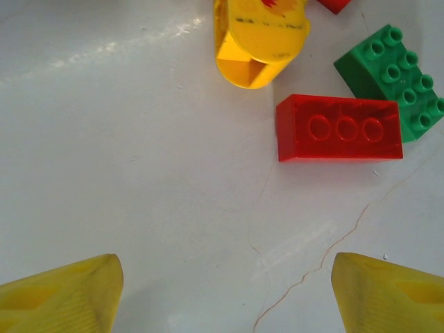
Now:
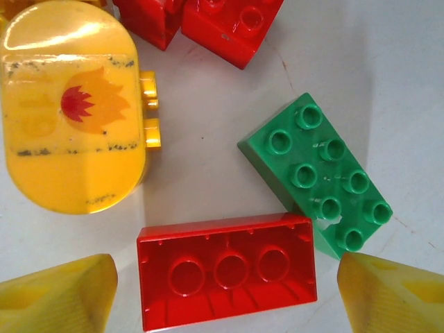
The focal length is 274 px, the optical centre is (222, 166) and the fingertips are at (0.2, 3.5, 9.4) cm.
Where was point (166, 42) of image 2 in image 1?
out of view
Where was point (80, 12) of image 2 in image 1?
out of view
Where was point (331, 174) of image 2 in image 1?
[406, 78]
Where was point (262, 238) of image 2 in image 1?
[364, 112]
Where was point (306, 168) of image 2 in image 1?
[392, 68]
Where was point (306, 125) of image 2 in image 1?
[392, 41]
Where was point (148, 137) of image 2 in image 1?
[306, 24]
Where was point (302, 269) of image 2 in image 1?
[391, 136]
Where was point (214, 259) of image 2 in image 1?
[336, 120]
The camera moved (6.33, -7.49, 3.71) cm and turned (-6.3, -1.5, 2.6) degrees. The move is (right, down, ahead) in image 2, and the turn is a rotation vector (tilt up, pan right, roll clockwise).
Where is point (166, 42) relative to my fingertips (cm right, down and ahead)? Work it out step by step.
In image 1: out of view, so can't triangulate
Depth ≈ 10.9 cm
Right of the camera = (x − centre x) × depth ÷ focal length = (166 − 222) × 10.9 ÷ 274 = -2.2 cm
Down from the camera = (y − centre y) × depth ÷ focal length = (42 − 166) × 10.9 ÷ 274 = -4.9 cm
From the fingertips = (right, down, depth) − fingertips = (-2.2, -4.9, 10.9) − (0.2, 3.5, 9.4) = (-2.4, -8.4, 1.5) cm
Would the fingertips close on that exact spot? no
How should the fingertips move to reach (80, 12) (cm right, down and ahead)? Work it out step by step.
In image 1: out of view, so can't triangulate
Depth ≈ 8.0 cm
Right of the camera = (x − centre x) × depth ÷ focal length = (80 − 222) × 8.0 ÷ 274 = -4.1 cm
Down from the camera = (y − centre y) × depth ÷ focal length = (12 − 166) × 8.0 ÷ 274 = -4.5 cm
From the fingertips = (right, down, depth) − fingertips = (-4.1, -4.5, 8.0) − (0.2, 3.5, 9.4) = (-4.3, -8.0, -1.4) cm
Would the fingertips close on that exact spot? no
